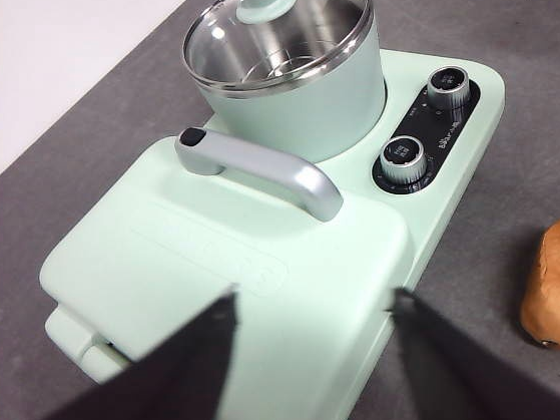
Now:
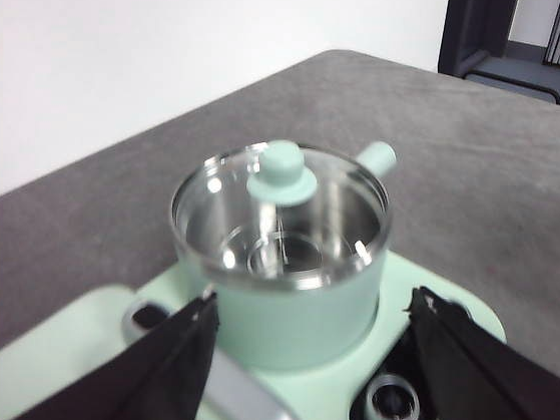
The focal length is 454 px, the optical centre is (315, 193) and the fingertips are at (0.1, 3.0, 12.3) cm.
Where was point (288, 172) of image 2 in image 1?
out of view
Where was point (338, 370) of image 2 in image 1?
[359, 146]
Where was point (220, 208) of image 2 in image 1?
[232, 55]
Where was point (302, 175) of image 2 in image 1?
out of view
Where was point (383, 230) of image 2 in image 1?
[364, 14]
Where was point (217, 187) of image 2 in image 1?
[221, 34]
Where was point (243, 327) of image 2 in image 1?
[273, 129]
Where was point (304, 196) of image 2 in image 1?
[286, 6]
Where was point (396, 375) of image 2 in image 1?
[403, 135]
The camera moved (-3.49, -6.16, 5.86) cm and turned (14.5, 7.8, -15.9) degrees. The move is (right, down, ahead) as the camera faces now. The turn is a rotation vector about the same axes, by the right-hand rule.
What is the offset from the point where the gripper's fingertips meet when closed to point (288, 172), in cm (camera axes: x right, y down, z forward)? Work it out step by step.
Same point in image 1: out of view, so can't triangulate
Depth ≈ 30.3 cm
Right of the camera = (x − centre x) × depth / focal length = (288 − 315) × 30.3 / 454 = -1.8 cm
Down from the camera = (y − centre y) × depth / focal length = (172 − 193) × 30.3 / 454 = -1.4 cm
From the fingertips = (right, down, depth) − fingertips = (-1.8, -1.4, 30.3) − (0.1, 3.0, 12.3) = (-1.9, -4.4, 18.0) cm
Between the fingers? no
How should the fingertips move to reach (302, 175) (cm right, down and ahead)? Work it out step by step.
Same point in image 1: out of view, so can't triangulate
Depth ≈ 31.5 cm
Right of the camera = (x − centre x) × depth / focal length = (302 − 315) × 31.5 / 454 = -0.9 cm
Down from the camera = (y − centre y) × depth / focal length = (175 − 193) × 31.5 / 454 = -1.2 cm
From the fingertips = (right, down, depth) − fingertips = (-0.9, -1.2, 31.5) − (0.1, 3.0, 12.3) = (-1.0, -4.2, 19.2) cm
Between the fingers? no
